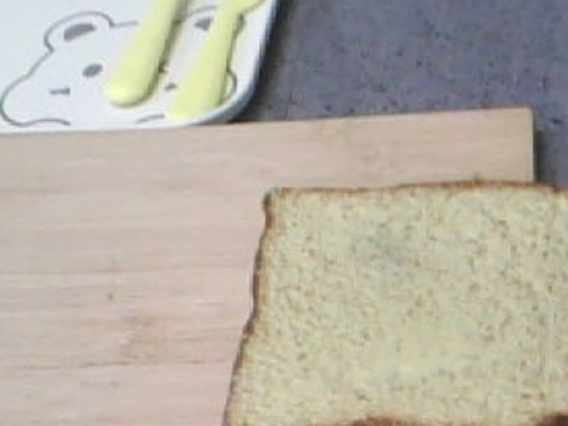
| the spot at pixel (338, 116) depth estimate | 18.2 inches |
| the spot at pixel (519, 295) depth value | 12.6 inches |
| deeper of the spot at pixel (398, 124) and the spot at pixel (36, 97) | the spot at pixel (36, 97) |
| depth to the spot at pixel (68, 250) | 16.1 inches |
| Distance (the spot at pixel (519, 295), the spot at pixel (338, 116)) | 6.5 inches |
